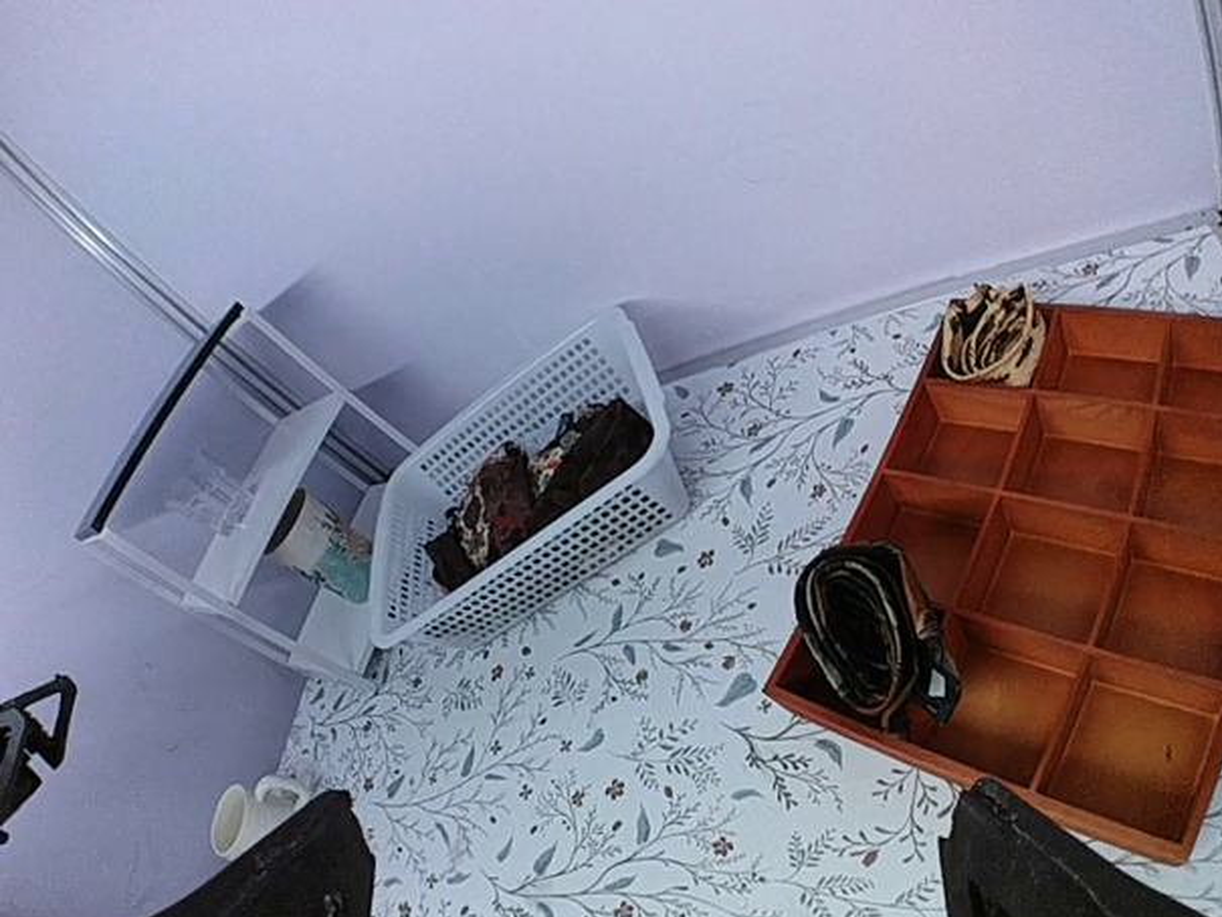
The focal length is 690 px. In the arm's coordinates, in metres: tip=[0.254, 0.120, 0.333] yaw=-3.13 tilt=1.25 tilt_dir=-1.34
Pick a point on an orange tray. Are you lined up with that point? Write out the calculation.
Orange tray: pixel (1083, 516)
Going straight down, the gripper lands at: (989, 908)
Error right in the picture ≈ 0.117 m
Error up in the picture ≈ 0.194 m
Picture right, in the arm's axes = (cos(yaw), sin(yaw)) = (cos(-3.13), sin(-3.13)) = (-1.000, -0.012)
Picture up, in the arm's axes = (-sin(yaw), cos(yaw)) = (0.012, -1.000)
Move = error right · picture right + error up · picture up = 0.117 · (-1.000, -0.012) + 0.194 · (0.012, -1.000) = (-0.115, -0.195) m
Goal = tip + move = (0.254, 0.120) + (-0.115, -0.195) = (0.139, -0.075) m
Distance to move = √((-0.115)² + (-0.195)²) = 0.226 m
Lined up (within 0.02 m)? 0.226 ≥ 0.02, so no
